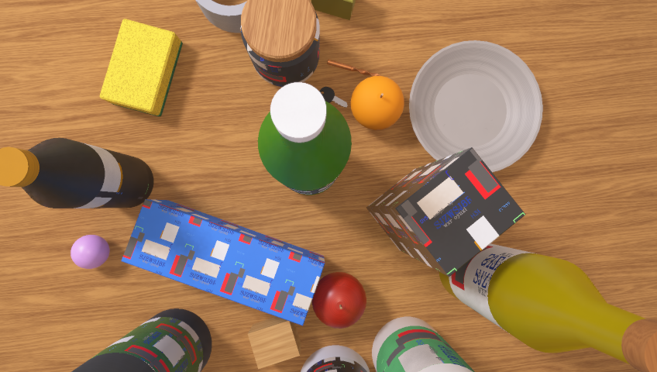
In three-dimensional space, how far apart are the bottle at (304, 153) and the ball at (90, 251)? Give it in centimetres. Round it. Write numbers in words.

thirty-three centimetres

Distance of the bottle at (304, 153) from the lens? Give it in centimetres. Round it. Write numbers in words.

twenty-eight centimetres

Tell me the distance from the camera to the spot at pixel (389, 348). Give it in centimetres. Round it. Write numbers in words.

forty-five centimetres

